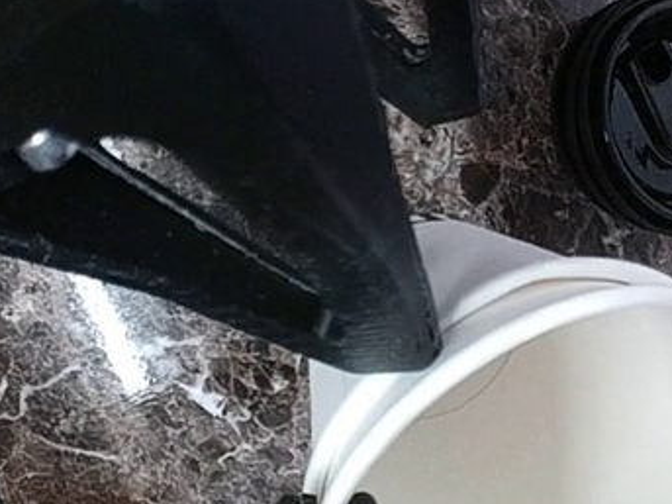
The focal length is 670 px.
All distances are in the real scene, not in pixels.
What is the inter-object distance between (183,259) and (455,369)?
3.8 centimetres

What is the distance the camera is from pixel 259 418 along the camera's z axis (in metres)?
0.261

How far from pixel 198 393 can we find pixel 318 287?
19.6 centimetres

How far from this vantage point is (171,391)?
0.843 ft

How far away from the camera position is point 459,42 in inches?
4.48

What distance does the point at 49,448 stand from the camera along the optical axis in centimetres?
25.8

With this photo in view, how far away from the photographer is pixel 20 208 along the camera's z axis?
0.223ft

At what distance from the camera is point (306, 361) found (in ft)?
0.847

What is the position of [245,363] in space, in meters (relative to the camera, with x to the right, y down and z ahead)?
(-0.035, 0.043, 0.257)

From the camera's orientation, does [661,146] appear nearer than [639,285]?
No

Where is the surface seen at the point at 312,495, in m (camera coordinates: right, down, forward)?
(-0.003, 0.035, 0.092)

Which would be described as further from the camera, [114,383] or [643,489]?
[114,383]

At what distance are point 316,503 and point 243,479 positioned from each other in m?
0.187

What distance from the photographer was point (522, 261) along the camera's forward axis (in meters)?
0.102

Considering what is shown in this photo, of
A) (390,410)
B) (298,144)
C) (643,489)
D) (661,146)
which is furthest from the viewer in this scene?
(661,146)

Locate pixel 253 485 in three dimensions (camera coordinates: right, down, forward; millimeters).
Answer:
(-33, 96, 265)

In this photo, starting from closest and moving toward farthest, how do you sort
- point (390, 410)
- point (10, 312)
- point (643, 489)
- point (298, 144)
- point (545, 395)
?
1. point (298, 144)
2. point (390, 410)
3. point (643, 489)
4. point (545, 395)
5. point (10, 312)

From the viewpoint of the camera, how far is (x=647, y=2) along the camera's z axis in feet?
0.659

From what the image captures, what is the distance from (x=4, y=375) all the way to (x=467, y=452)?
192 mm

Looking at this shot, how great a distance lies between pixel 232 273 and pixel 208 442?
19.6 centimetres

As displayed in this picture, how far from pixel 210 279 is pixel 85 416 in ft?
0.673

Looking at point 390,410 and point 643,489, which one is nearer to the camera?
point 390,410

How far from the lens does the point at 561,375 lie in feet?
0.506
